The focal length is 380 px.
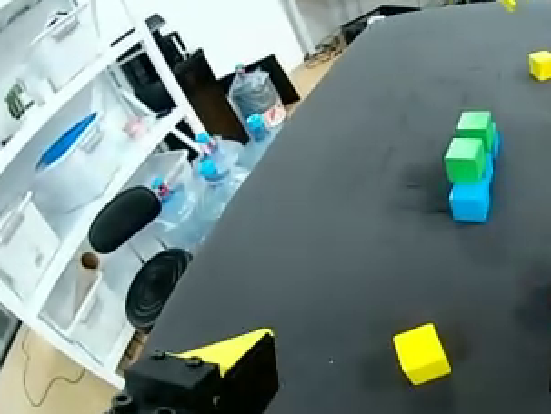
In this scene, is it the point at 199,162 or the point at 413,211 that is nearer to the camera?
the point at 413,211

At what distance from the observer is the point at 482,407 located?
0.205 metres

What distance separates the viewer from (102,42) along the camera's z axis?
1.857m

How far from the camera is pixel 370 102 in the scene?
563mm

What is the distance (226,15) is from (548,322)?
9.041 feet

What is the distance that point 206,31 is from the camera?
2.400 m

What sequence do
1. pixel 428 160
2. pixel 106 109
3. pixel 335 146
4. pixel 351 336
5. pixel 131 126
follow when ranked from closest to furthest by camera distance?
1. pixel 351 336
2. pixel 428 160
3. pixel 335 146
4. pixel 131 126
5. pixel 106 109

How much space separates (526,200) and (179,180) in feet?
5.072

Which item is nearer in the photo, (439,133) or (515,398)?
(515,398)

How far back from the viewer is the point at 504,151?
0.354m

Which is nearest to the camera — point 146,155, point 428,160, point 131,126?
point 428,160

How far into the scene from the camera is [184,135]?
6.702ft

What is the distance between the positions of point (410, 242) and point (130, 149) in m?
1.559

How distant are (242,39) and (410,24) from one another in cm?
212.8

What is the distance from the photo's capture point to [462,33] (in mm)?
615

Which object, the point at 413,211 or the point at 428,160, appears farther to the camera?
the point at 428,160

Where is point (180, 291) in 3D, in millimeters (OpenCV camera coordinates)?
(-122, 101, 460)

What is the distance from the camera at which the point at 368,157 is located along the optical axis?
18.25 inches

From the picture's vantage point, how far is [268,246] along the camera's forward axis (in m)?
0.438

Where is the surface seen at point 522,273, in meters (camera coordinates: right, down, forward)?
(0.192, 0.056, 0.254)

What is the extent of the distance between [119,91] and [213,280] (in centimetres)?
183.3

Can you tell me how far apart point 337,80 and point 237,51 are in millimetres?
2161

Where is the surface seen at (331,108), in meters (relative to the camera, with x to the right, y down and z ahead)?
(0.087, -0.161, 0.607)
